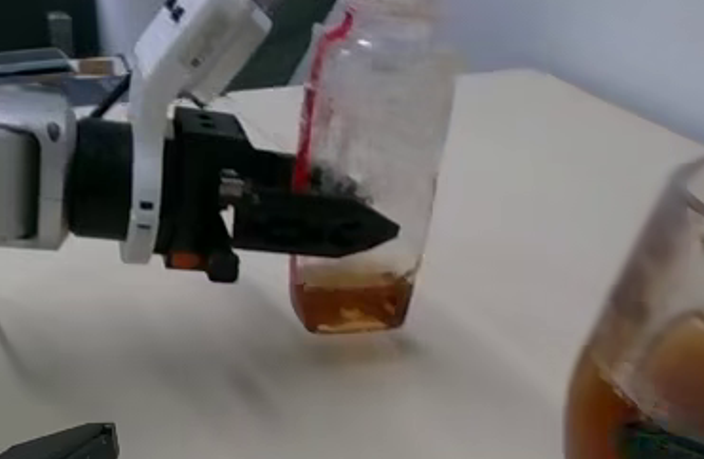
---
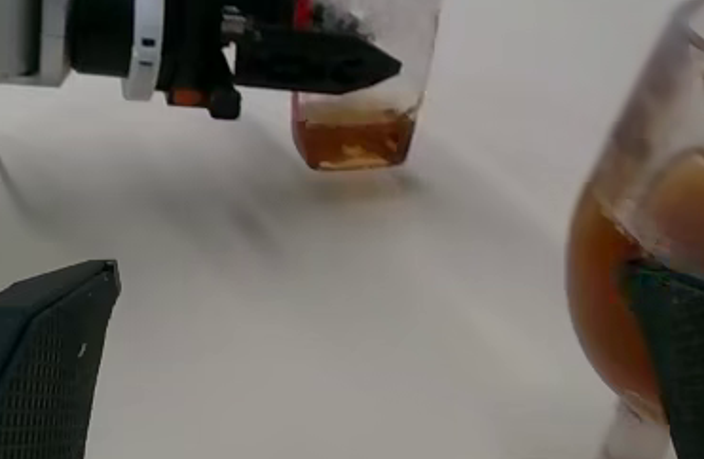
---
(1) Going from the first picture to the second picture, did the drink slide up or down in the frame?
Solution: Up.
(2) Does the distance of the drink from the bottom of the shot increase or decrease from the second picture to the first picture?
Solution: Decrease.
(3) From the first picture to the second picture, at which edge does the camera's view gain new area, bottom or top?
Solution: Bottom.
